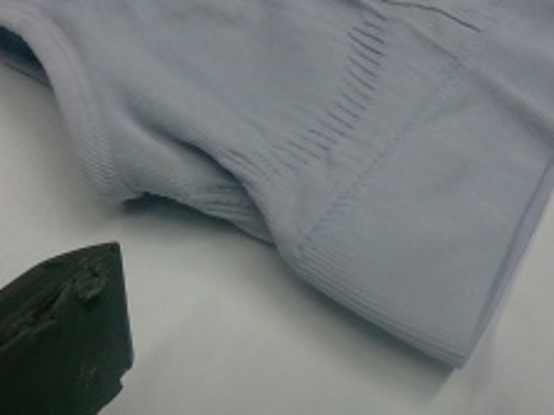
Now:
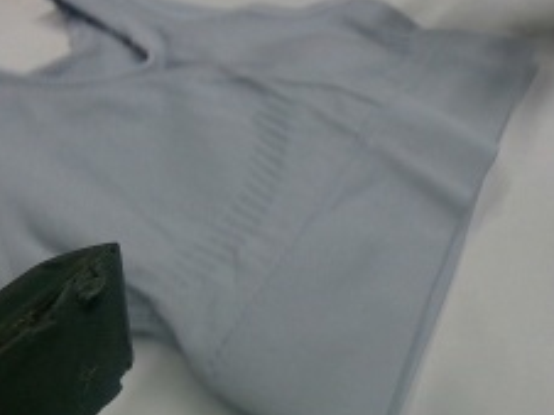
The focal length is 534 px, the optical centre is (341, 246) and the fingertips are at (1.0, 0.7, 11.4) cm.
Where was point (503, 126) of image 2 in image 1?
out of view
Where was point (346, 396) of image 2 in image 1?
[437, 296]
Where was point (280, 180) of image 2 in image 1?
[375, 91]
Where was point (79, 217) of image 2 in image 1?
[177, 102]
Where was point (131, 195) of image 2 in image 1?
[225, 90]
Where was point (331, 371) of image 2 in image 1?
[422, 271]
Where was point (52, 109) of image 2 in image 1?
[153, 10]
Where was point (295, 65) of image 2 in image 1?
out of view
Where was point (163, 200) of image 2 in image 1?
[257, 97]
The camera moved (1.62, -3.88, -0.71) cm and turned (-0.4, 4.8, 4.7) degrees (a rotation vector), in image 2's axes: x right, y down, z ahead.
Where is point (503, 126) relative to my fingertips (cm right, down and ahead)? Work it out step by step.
In image 1: out of view, so can't triangulate
Estimated depth ≈ 29.8 cm
Right of the camera = (x - centre x) × depth / focal length = (503 - 341) × 29.8 / 534 = 9.0 cm
Down from the camera = (y - centre y) × depth / focal length = (126 - 246) × 29.8 / 534 = -6.7 cm
Offset = (right, down, depth) - fingertips = (9.0, -6.7, 29.8) - (1.0, 0.7, 11.4) = (8.0, -7.4, 18.4) cm
Would the fingertips close on that exact spot? no
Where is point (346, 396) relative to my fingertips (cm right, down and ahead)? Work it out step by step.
In image 1: (437, 296)
Lens distortion: small
With the camera's turn undone = (437, 296) rotated by (0.4, -4.8, -4.7) degrees = (395, 286)
Disparity in y = 286 - 396 = -110 px
Pixels from centre = 286 - 246 = 40 px
Depth = (focal length × move down - pixels from centre × move ahead) / disparity = (534 × (-3.88) - 40 × (-0.71)) / (-110) = (-2071.92 - (-28.4)) / (-110) = -2043.52 / (-110) = 18.6 cm
Right of the camera = (x - centre x) × depth / focal length = (346 - 341) × 18.6 / 534 = 0.2 cm
Down from the camera = (y - centre y) × depth / focal length = (396 - 246) × 18.6 / 534 = 5.2 cm
Offset = (right, down, depth) - fingertips = (0.2, 5.2, 18.6) - (1.0, 0.7, 11.4) = (-0.8, 4.5, 7.2) cm
Would the fingertips close on that exact spot? no
